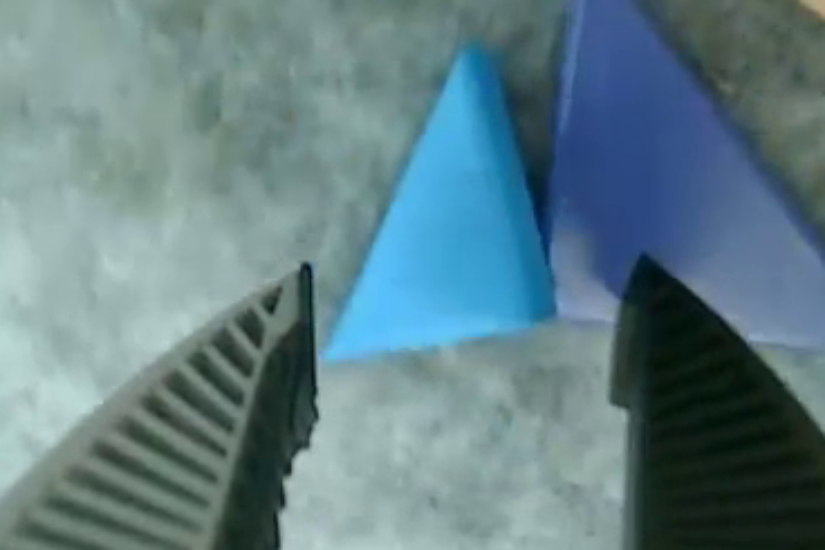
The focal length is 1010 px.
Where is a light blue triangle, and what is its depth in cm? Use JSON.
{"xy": [453, 241], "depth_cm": 13.0}
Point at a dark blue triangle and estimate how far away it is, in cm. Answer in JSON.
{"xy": [671, 191], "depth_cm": 12.8}
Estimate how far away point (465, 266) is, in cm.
13.0
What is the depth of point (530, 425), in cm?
14.7
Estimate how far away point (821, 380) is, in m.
0.14
